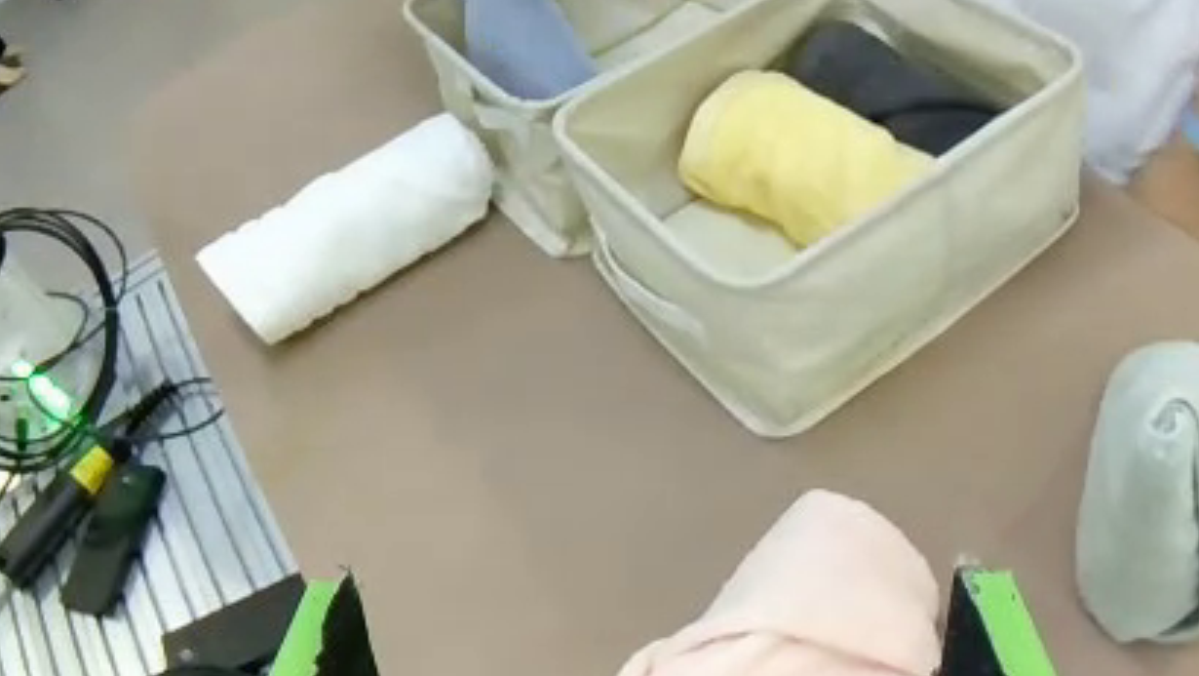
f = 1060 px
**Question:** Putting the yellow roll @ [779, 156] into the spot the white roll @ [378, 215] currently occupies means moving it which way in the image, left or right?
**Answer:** left

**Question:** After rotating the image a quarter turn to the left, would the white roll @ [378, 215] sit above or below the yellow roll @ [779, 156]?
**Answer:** below

